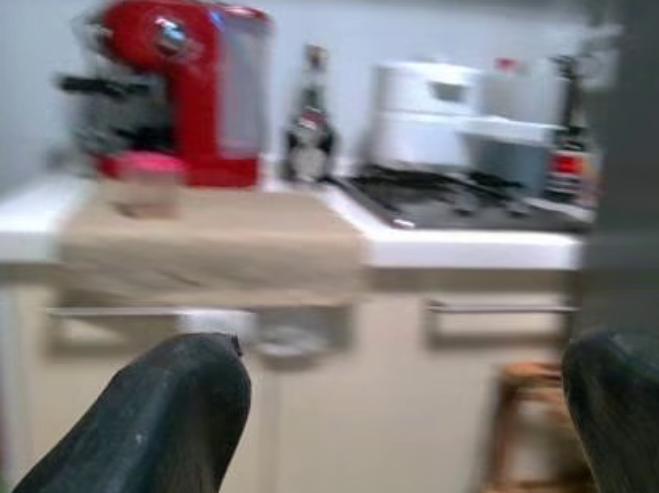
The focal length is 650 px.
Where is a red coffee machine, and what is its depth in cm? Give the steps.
Location: (173, 86)
Edge pixels: (89, 75), (263, 97)
Span in the image = sqrt((263 - 89)**2 + (97 - 75)**2) = 175 px
Actual span ~ 27.4 cm
Distance = focal length * actual span / span in the image = 650 * 27.4 / 175 = 101.8 cm
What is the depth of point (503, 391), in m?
0.83
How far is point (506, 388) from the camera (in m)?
0.82
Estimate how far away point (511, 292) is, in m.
0.80
